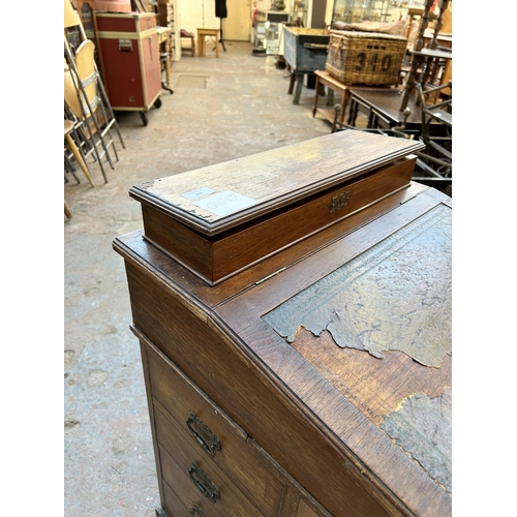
Q: Given the wooden box on desk near (x=270, y=199) and the blue container near (x=305, y=49), return the one farther from the camera.
A: blue container
